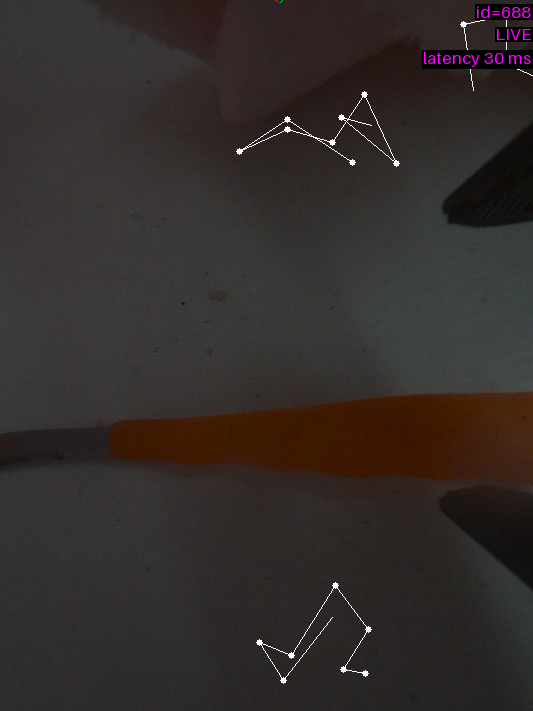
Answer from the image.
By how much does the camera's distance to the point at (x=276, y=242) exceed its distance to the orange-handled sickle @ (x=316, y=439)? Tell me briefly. About 46 millimetres.
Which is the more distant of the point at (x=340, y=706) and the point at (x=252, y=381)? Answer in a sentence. It would be the point at (x=252, y=381).
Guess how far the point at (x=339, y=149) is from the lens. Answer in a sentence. The camera is 209 millimetres from the point at (x=339, y=149).
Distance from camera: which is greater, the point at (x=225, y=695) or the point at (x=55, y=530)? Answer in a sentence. The point at (x=55, y=530) lies farther out.
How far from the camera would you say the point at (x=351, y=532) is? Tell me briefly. 145 millimetres from the camera.
